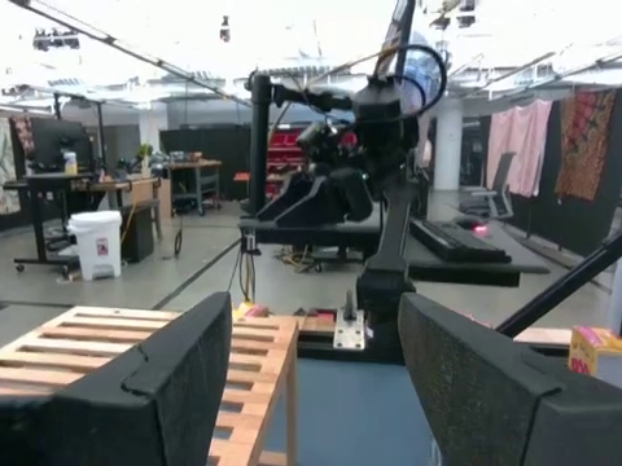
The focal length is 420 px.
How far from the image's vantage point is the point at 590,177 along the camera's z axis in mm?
3945

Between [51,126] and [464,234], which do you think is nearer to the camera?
[464,234]

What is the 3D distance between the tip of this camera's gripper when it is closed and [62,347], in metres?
0.338

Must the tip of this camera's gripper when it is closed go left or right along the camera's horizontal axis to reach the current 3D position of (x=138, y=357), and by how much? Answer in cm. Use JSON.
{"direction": "left", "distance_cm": 3.0}

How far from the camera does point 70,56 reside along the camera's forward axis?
475.6 centimetres

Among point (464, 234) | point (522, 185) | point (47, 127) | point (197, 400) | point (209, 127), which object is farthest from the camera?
point (209, 127)

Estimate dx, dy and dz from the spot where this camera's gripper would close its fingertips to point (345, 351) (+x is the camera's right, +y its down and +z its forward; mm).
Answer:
(53, 173, 578)

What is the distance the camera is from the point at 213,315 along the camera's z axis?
8.8cm

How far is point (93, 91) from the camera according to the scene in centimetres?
499.6

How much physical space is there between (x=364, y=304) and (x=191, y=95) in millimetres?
5182

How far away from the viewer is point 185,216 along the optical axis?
6.040m

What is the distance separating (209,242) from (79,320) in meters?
4.764

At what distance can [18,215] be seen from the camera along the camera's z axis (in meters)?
5.385

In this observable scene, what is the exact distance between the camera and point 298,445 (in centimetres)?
48.4

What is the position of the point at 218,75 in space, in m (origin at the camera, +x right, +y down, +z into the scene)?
(-1.128, -1.906, 5.017)

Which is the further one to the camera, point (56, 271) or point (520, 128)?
point (520, 128)

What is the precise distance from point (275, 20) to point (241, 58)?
1.880ft

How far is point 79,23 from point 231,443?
17.566ft

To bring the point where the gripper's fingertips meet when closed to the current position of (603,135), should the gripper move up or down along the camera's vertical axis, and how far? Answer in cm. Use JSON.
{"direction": "up", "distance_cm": 88.4}

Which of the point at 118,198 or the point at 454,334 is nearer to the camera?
the point at 454,334

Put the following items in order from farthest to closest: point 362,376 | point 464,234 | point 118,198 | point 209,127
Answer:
point 209,127 > point 118,198 > point 464,234 > point 362,376

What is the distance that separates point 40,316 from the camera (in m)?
2.875

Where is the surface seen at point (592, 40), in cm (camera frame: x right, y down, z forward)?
(293.1, -201.1, 460.9)

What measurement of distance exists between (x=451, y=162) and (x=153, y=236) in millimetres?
3681

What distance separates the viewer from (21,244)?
4.882 metres

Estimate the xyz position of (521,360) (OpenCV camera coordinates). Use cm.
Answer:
(3.4, 2.1, 7.1)

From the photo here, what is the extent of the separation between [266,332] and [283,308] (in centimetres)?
273.8
